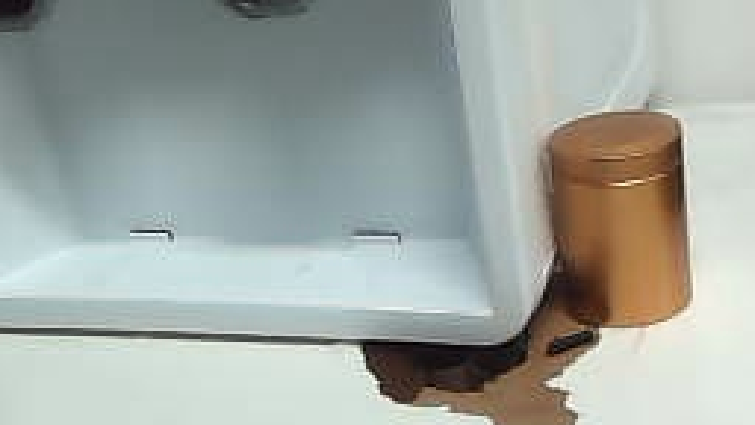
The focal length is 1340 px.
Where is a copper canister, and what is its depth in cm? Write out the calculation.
Pixel: (617, 181)
Opposite edges: (612, 112), (626, 322)
Apparent size = √((626 − 612)² + (322 − 112)²) = 210 px
True size ≈ 7.3 cm
Distance from the camera = focal length × true size / apparent size = 1340 × 7.3 / 210 = 46.6 cm
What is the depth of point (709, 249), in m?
0.51
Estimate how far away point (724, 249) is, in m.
0.51
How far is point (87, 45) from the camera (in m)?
0.51
